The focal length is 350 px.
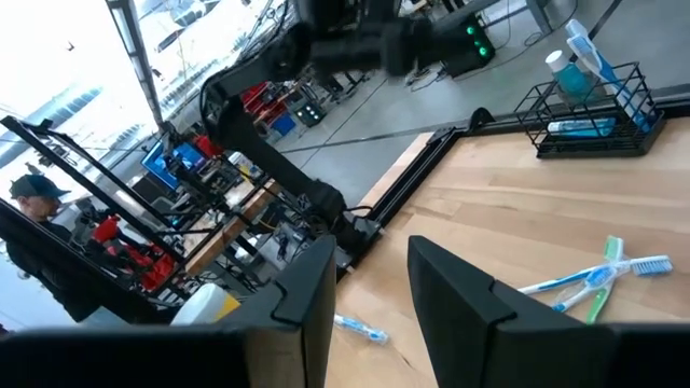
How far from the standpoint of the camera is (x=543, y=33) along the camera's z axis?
9.969 feet

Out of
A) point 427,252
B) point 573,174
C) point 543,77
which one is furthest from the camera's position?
point 543,77

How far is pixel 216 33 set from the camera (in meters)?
4.90

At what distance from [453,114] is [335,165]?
1.67 meters

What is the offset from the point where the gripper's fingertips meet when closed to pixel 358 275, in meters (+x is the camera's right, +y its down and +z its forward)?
(0.021, 0.154, 0.609)

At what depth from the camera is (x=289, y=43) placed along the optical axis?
1.497 ft

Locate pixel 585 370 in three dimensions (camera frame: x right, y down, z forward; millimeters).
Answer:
(28, 20, 40)

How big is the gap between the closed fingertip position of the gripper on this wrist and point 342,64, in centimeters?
39.0

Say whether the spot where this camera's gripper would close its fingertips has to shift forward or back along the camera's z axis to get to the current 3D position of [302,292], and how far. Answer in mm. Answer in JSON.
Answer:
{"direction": "back", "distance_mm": 41}

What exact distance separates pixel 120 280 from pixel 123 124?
4889 mm

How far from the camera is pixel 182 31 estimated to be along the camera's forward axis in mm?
4735

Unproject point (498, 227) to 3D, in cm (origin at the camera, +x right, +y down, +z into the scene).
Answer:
(24.6, 5.8, 55.0)

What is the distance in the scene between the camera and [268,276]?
285.9 cm

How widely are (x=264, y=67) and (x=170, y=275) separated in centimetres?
177.1

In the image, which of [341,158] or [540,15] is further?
[341,158]

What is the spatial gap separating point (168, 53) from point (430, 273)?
18.227ft

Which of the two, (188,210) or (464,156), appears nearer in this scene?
(464,156)

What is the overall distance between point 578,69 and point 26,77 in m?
4.87

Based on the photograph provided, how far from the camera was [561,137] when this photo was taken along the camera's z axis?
574 millimetres

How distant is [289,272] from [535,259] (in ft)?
1.56

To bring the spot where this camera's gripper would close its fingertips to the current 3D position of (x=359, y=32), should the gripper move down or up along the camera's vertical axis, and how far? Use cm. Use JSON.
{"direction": "up", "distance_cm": 21.5}

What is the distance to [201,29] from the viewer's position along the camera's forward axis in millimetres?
4816

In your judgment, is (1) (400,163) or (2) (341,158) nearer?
(1) (400,163)

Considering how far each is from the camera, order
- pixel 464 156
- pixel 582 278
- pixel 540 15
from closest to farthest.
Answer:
pixel 582 278 → pixel 464 156 → pixel 540 15

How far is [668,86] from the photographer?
5.483ft

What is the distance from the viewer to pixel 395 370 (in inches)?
19.09

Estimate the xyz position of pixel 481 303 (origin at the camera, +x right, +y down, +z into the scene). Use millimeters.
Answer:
(26, 21, 65)
